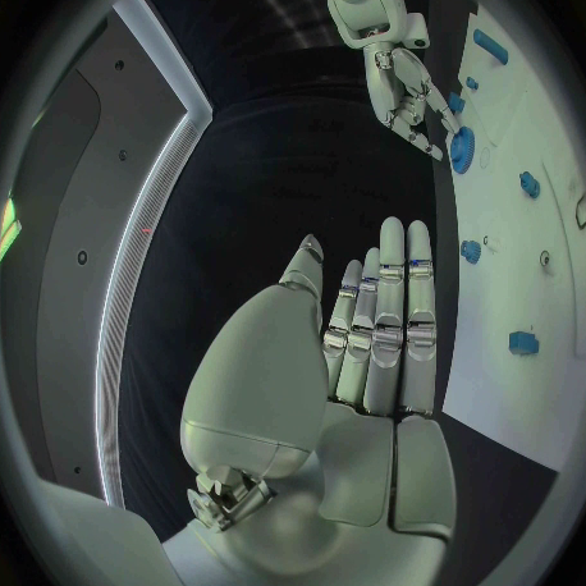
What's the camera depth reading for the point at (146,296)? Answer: Estimated at 919 mm.
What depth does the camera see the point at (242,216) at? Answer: It's 764 mm away.
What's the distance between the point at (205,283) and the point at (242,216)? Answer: Best guess: 299 mm.
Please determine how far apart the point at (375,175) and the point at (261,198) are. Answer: It's about 499 mm.
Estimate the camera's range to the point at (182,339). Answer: 725 mm, roughly.
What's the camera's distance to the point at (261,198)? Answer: It's roughly 752 mm from the lens.
